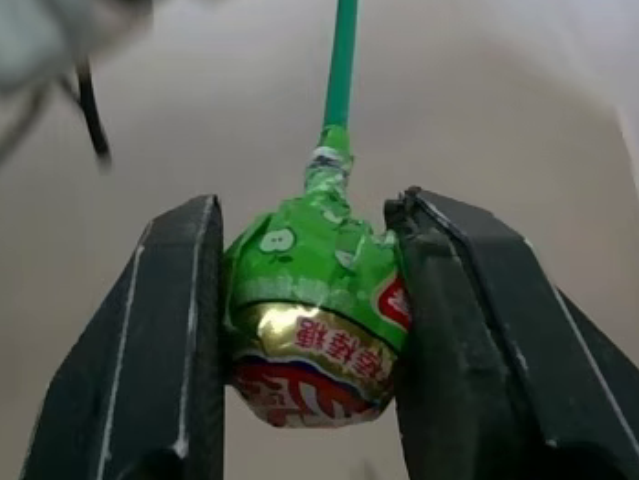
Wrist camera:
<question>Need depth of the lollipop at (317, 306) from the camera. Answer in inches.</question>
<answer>3.1 inches</answer>
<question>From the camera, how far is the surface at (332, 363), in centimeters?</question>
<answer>7.9 centimeters</answer>
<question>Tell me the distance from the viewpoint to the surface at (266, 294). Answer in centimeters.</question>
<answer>8.0 centimeters</answer>
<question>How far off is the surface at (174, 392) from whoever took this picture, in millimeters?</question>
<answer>63 millimeters</answer>
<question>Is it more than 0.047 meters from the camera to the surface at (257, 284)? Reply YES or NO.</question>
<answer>YES</answer>
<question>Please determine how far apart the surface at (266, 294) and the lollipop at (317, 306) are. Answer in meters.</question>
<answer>0.006 meters</answer>
